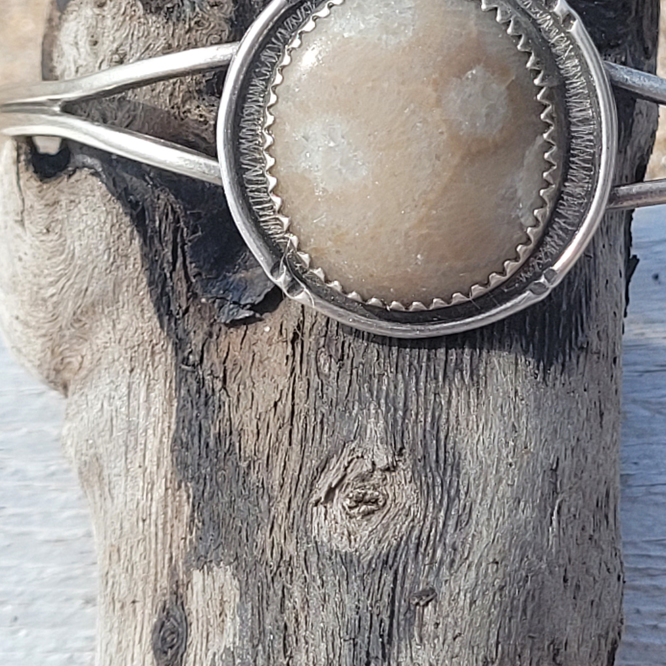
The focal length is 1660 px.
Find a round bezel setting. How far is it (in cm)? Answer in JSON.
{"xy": [561, 118], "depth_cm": 11.6}
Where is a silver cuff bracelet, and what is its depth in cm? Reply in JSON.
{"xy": [427, 138], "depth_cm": 11.3}
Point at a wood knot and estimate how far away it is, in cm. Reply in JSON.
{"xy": [362, 500], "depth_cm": 11.4}
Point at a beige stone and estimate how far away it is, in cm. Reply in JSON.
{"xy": [409, 142], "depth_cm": 11.3}
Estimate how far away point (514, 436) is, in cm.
11.6
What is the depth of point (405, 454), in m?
0.12
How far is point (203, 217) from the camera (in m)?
0.12
